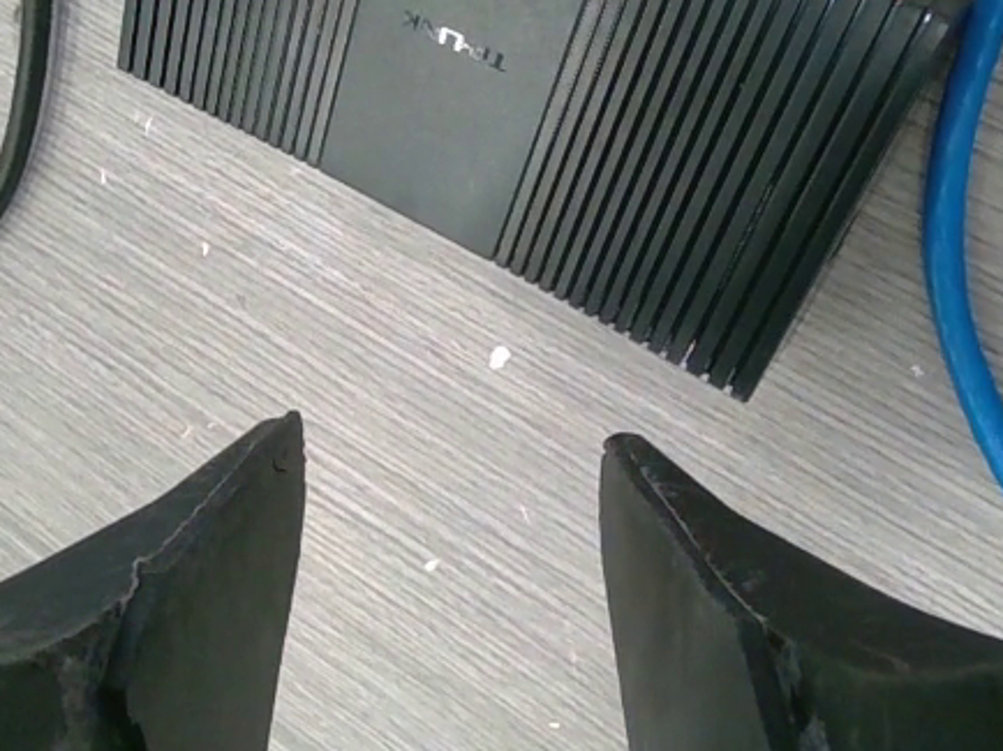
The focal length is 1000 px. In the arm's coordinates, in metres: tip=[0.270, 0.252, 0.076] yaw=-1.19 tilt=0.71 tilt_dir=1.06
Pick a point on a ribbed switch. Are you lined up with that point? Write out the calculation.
Ribbed switch: at (516, 79)
Going straight down, the gripper lands at: (596, 324)
Gap right in the image ≈ -0.005 m
Gap up in the image ≈ 0.050 m
Image right, in the arm's axes = (cos(yaw), sin(yaw)) = (cos(-1.19), sin(-1.19)) = (0.372, -0.928)
Image up, in the arm's axes = (-sin(yaw), cos(yaw)) = (0.928, 0.372)
Move = gap right × image right + gap up × image up = -0.005 × (0.372, -0.928) + 0.050 × (0.928, 0.372) = (0.045, 0.023) m
Goal = tip + move = (0.270, 0.252) + (0.045, 0.023) = (0.315, 0.275) m
Length of the move = √(0.045² + 0.023²) = 0.051 m
Lined up (within 0.02 m)? 0.051 ≥ 0.02, so no
